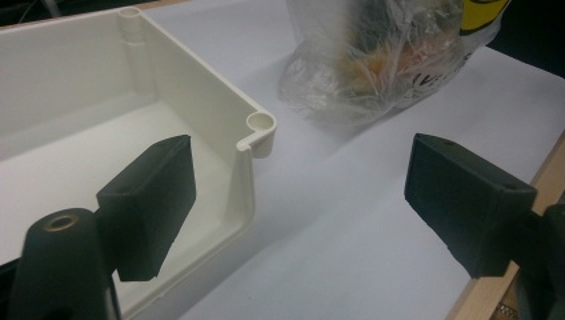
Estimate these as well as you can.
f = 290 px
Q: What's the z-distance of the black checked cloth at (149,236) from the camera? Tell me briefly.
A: This image doesn't seem to have a black checked cloth in it.
